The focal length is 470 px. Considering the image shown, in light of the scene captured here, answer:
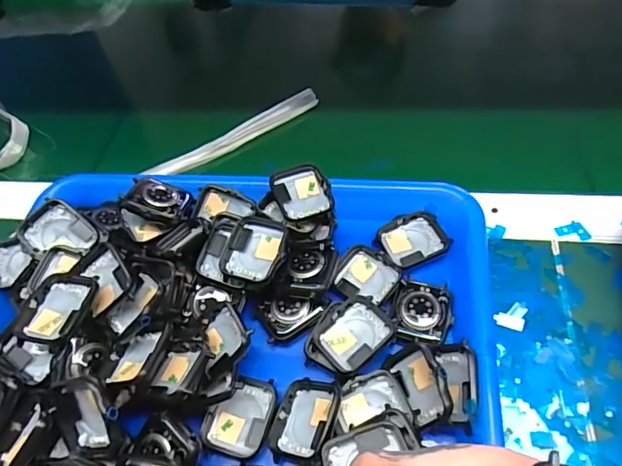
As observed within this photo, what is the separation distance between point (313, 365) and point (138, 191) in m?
0.170

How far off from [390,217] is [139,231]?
179 mm

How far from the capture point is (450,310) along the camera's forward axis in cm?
29.4

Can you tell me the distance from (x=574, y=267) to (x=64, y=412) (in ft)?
1.059

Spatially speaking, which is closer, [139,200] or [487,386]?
[487,386]

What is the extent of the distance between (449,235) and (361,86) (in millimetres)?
892

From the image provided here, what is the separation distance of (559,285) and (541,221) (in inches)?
2.01

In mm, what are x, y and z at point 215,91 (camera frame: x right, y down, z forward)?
(-504, -748, 2500)

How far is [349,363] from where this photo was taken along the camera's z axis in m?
0.277

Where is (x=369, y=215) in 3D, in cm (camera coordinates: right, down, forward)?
(4.1, -1.2, 33.3)

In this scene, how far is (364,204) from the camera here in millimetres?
331

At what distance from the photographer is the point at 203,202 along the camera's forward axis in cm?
34.8

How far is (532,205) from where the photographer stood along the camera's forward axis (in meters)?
0.348

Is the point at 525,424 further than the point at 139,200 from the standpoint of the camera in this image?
No

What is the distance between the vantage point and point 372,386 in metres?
0.276

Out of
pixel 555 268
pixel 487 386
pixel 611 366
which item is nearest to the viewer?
pixel 487 386

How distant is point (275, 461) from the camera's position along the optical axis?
0.260 meters

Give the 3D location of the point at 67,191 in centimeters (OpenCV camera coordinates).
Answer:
(-18.8, -3.2, 36.6)

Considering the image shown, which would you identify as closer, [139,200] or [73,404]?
[73,404]

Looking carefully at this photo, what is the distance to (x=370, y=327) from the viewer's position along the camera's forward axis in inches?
11.33

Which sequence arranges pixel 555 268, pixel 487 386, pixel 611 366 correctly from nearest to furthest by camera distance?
pixel 487 386 < pixel 611 366 < pixel 555 268

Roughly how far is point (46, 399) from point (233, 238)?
136 mm

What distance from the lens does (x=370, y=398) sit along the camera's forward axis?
27.4 centimetres
